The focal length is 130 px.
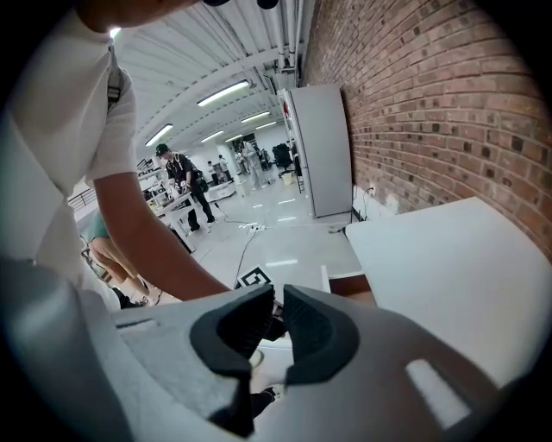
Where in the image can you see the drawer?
[349,284]

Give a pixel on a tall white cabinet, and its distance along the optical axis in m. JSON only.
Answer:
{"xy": [321, 148], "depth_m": 1.189}

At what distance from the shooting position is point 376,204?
93.9 cm

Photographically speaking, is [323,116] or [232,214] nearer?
[323,116]

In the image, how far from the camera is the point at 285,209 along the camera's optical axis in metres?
2.067

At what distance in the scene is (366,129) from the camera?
79.2cm

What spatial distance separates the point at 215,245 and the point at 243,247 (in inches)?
19.82

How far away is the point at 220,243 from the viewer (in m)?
1.743

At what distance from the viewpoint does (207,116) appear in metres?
3.255

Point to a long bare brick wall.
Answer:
(431, 104)

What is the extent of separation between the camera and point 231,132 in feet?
13.207

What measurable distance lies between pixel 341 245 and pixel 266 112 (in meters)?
4.650

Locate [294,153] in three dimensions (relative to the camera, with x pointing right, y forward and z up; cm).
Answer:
(33.3, 225.0, 125.2)

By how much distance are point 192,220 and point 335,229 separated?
234.6cm

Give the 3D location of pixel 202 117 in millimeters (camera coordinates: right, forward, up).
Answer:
(-2407, 3233, 3331)

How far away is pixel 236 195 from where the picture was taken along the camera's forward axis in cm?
361.8

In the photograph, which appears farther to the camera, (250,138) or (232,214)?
(250,138)

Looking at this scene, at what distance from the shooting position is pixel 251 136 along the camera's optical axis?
157.17 inches

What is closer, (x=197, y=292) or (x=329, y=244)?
(x=197, y=292)

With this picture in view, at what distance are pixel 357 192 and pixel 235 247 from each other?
1.564m
